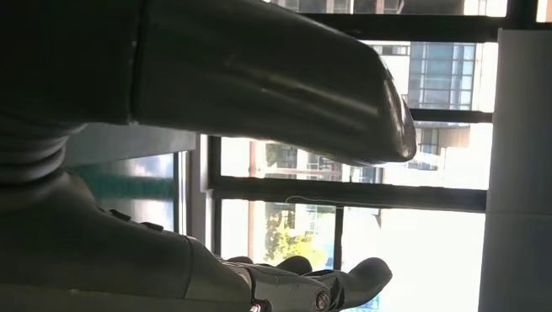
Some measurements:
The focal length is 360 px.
- Determine the distance from the spot at pixel 403,46 to the spot at pixel 524,111. (Unit: centimetres)
- roughly 60 cm
- From the camera, how far is the spot at pixel 403,46 (centimetres)?
- The spot at pixel 403,46 sits about 167 cm away.
- ok so the spot at pixel 524,111 and the spot at pixel 427,79, which one is further away from the camera in this shot
- The spot at pixel 427,79 sits farther back.
- How far apart are the spot at pixel 427,79 and the spot at pixel 413,58 in real space, point to point (centimetres)?
- 12 cm or so.
